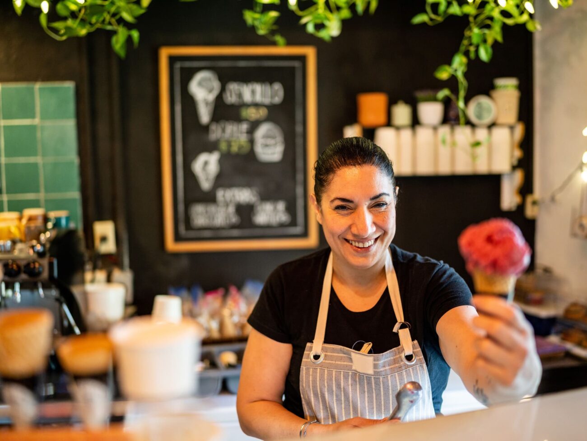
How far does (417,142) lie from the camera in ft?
10.8

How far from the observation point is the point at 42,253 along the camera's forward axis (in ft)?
7.48

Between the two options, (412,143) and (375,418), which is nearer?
(375,418)

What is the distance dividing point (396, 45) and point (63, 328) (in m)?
2.40

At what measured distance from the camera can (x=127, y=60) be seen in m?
3.21

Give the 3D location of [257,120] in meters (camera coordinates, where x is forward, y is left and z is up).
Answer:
(3.30, 0.21, 0.57)

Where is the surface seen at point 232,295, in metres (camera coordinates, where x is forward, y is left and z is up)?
(3.11, 0.33, -0.41)

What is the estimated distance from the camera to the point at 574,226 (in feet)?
9.93

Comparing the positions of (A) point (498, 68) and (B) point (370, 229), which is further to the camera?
(A) point (498, 68)

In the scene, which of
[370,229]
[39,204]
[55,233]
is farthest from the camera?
[39,204]

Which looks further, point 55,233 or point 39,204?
point 39,204

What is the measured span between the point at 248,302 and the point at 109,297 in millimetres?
714

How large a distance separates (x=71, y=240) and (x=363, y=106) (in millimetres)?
1732

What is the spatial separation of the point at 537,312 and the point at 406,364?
1.90 m

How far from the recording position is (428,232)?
353 centimetres

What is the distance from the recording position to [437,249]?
11.6ft

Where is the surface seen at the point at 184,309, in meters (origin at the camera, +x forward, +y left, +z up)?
(2.96, 0.56, -0.46)

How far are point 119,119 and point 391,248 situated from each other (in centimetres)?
202

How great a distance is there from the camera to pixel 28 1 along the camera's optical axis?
1938 millimetres

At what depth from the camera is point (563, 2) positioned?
2092 millimetres

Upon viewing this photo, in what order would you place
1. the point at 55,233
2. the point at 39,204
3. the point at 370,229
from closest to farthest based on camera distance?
the point at 370,229
the point at 55,233
the point at 39,204

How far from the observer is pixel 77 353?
35.7 inches

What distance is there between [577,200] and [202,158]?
210 cm
